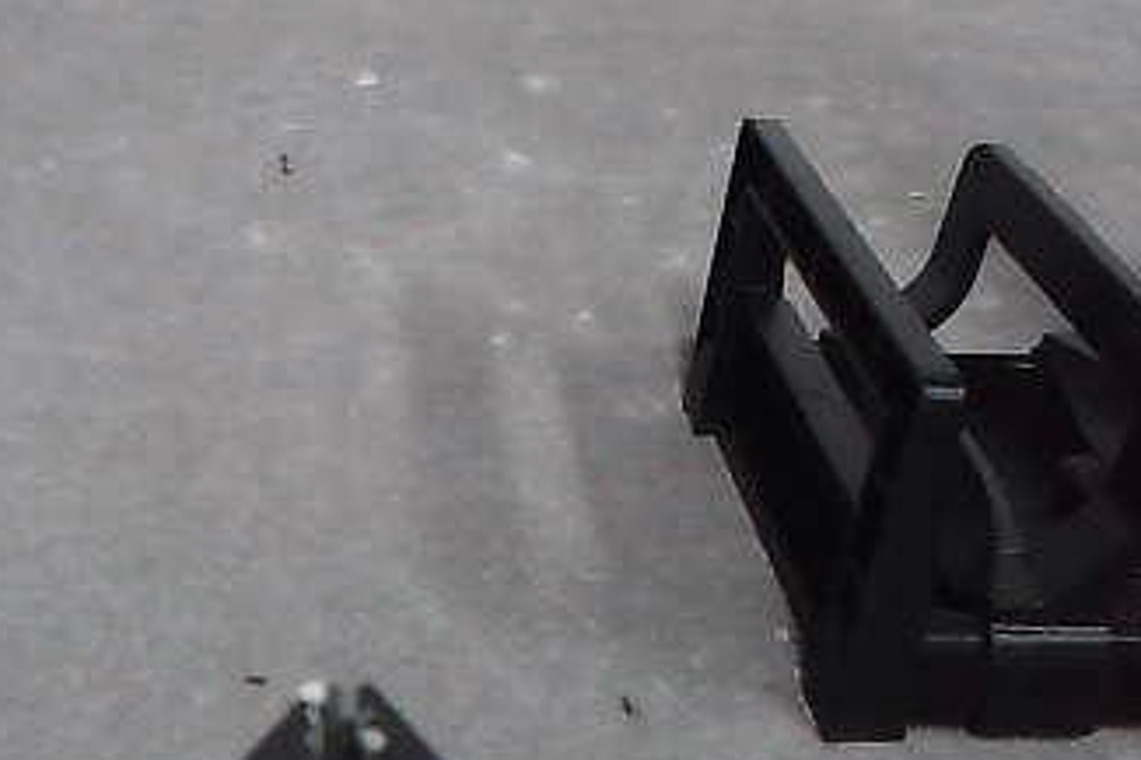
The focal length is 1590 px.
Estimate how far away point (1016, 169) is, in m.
0.35
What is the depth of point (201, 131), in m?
0.53
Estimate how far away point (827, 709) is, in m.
0.30
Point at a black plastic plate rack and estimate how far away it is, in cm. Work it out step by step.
Pixel: (1111, 523)
Edges: (1058, 197), (1058, 733)
Span in the image = 733 - 197 = 536 px
Physical span ≈ 10.9 cm
Depth = focal length × physical span / span in the image = 1590 × 10.9 / 536 = 32.3 cm
